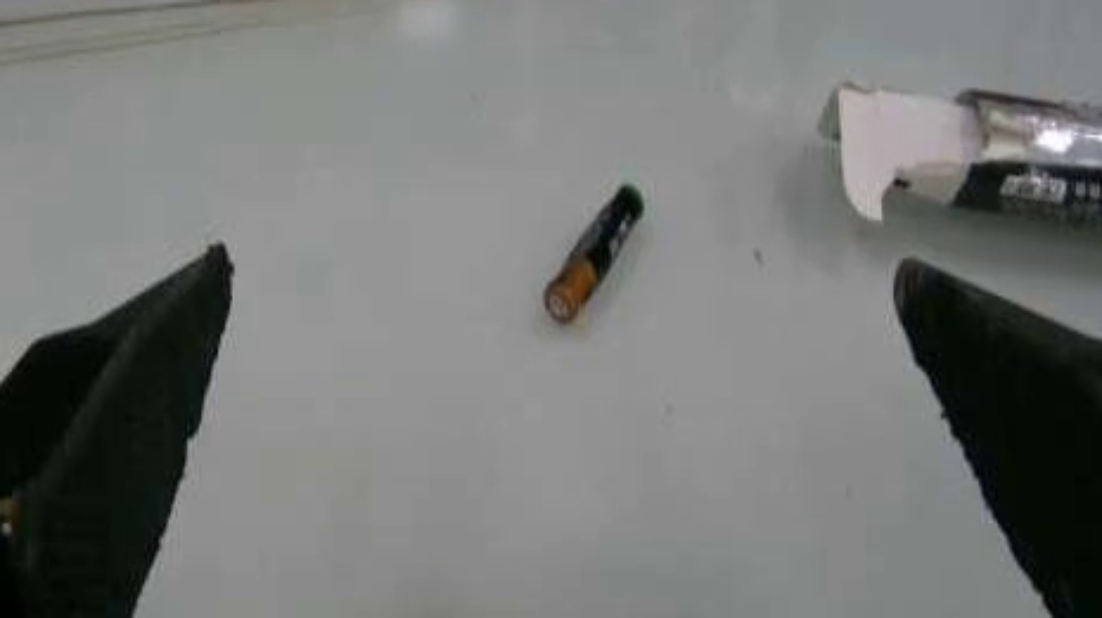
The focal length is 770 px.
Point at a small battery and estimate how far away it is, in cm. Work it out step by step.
Position in the image: (596, 254)
Edges: (552, 316), (636, 190)
Size in the image = sqrt((636 - 552)^2 + (316 - 190)^2) = 151 px
Physical size ≈ 3.8 cm
Depth = focal length * physical size / size in the image = 770 * 3.8 / 151 = 19.4 cm
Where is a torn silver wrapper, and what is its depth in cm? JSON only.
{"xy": [1053, 171], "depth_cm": 18.8}
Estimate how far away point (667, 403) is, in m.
0.178
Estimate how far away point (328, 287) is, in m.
0.212
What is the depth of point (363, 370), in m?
0.192
